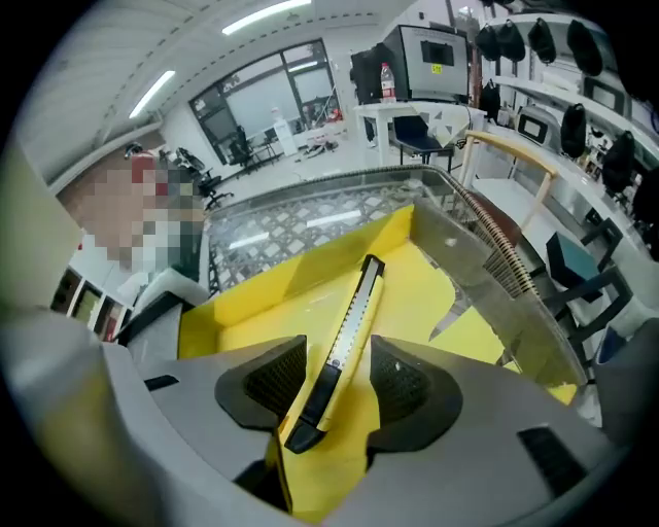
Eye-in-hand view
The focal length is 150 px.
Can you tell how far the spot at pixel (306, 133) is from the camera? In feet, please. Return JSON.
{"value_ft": 9.9}
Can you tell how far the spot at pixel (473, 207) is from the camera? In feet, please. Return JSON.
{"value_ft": 0.6}
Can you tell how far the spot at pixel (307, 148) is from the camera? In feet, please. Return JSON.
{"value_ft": 10.2}
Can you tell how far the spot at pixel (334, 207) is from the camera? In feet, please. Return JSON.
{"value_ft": 0.8}
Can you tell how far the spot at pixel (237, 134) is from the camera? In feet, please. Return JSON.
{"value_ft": 8.7}
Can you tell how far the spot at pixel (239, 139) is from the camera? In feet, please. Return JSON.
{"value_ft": 8.8}
